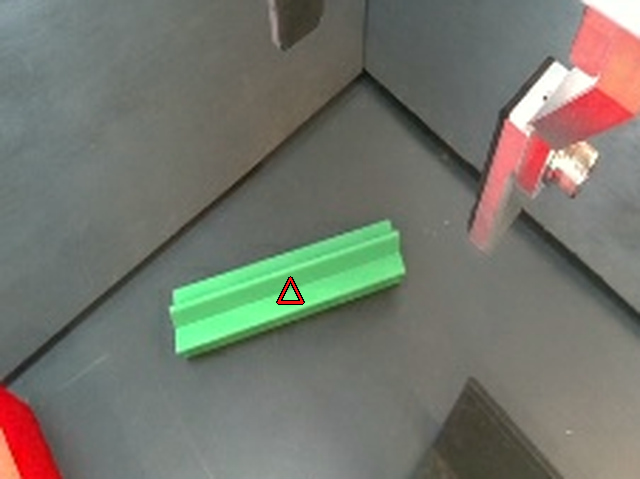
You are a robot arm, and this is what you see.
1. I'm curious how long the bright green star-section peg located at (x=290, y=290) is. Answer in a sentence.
At full length, the bright green star-section peg located at (x=290, y=290) measures close to 0.150 meters.
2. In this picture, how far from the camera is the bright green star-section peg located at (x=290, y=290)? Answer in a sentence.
By my estimate, the bright green star-section peg located at (x=290, y=290) is 0.289 meters from the camera.
